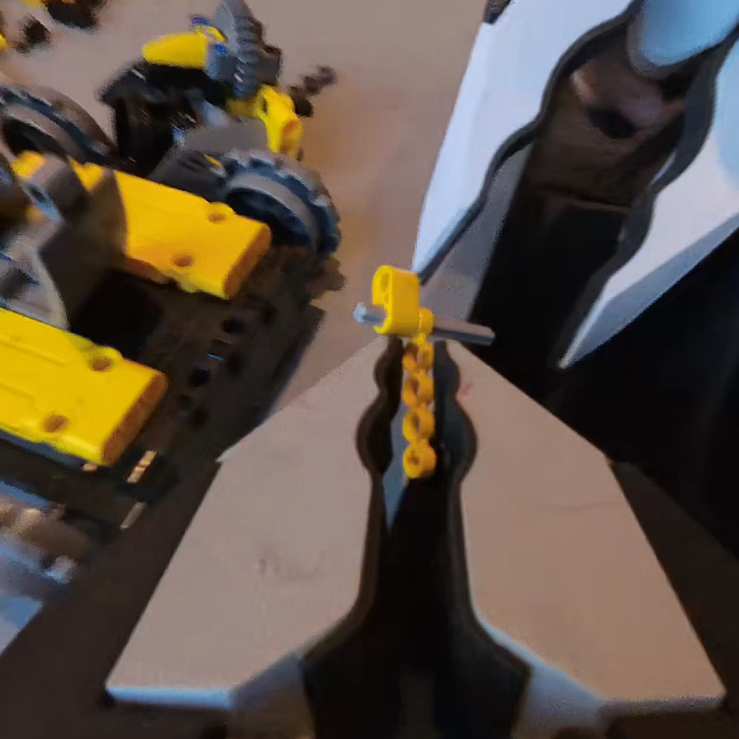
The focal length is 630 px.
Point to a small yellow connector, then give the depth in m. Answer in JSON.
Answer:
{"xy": [396, 309], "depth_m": 0.139}

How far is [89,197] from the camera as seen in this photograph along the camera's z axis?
12.9 cm

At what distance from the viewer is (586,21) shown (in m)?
0.153

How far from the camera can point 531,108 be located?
0.156 metres

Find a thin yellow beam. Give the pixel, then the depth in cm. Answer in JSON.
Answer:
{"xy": [418, 416], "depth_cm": 14.0}

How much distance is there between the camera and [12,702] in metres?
0.065

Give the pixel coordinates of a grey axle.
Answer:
(462, 334)

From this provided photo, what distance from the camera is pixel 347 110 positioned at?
25.0 centimetres

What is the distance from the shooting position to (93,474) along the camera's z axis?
0.478ft

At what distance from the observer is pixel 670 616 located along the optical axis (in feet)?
0.222

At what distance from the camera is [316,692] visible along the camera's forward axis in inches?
2.67
